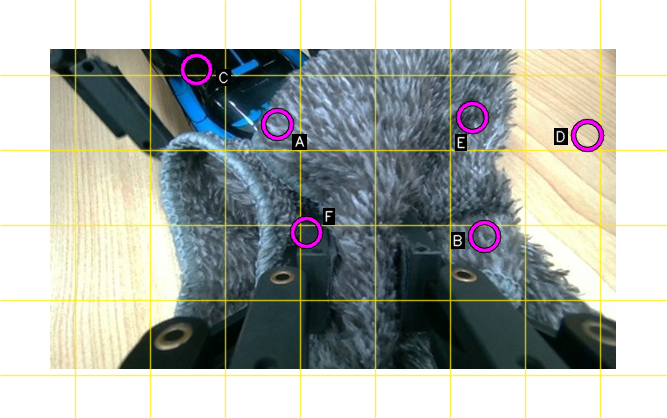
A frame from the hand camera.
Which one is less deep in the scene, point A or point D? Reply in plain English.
That would be point A.

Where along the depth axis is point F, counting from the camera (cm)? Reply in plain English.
It's roughly 7.8 cm from the lens.

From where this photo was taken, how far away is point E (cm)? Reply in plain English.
Approximately 8.5 cm.

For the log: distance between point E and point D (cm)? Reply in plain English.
Straight line: 9.3 cm.

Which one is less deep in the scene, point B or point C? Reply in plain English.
point B

